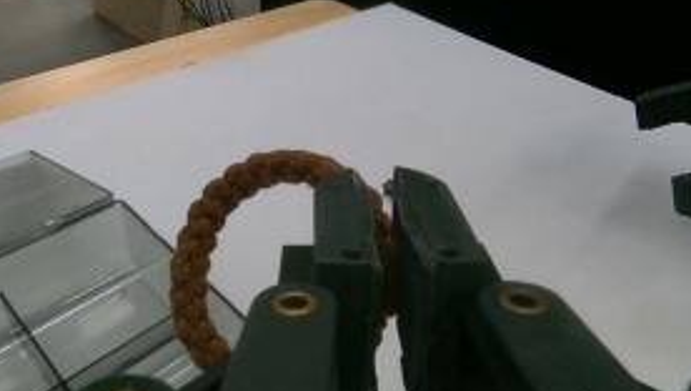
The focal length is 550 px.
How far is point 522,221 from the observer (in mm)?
348

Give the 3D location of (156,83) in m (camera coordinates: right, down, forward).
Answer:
(-0.153, -0.090, 0.430)

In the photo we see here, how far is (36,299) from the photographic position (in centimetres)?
24.5

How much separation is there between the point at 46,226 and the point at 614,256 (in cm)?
31.0

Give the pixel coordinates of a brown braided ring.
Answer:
[229,216]

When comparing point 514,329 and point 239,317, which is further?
point 239,317

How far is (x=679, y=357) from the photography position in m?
0.278

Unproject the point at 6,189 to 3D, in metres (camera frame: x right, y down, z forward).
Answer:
(-0.199, -0.004, 0.308)

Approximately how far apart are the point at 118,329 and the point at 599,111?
0.419 m

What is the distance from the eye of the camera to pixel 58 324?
0.805 feet

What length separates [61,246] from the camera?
244mm

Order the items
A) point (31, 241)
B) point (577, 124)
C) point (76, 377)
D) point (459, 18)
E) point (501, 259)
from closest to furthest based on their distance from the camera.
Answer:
point (76, 377), point (31, 241), point (501, 259), point (577, 124), point (459, 18)

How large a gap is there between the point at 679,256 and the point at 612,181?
0.246 ft

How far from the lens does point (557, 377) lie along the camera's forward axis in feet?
0.187

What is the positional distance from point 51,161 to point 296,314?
0.305 m

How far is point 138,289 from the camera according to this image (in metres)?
0.267

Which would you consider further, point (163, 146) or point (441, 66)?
point (441, 66)

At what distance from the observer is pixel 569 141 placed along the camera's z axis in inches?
17.00
